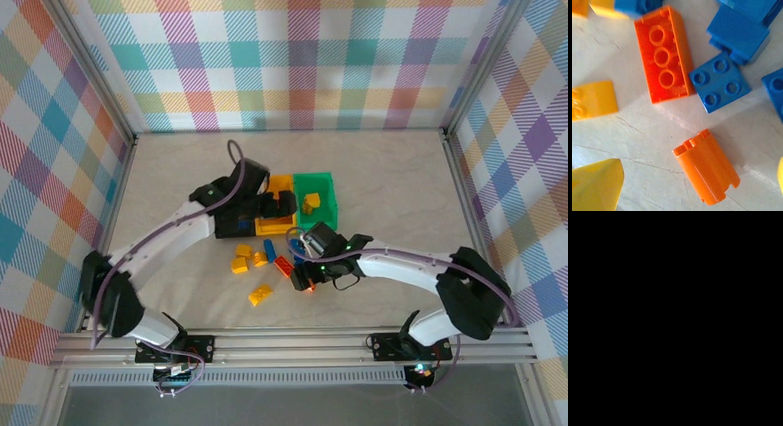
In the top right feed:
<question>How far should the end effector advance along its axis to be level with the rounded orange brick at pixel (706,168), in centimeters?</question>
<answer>2</answer>
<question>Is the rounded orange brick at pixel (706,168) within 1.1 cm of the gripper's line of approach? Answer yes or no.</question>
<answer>No.</answer>
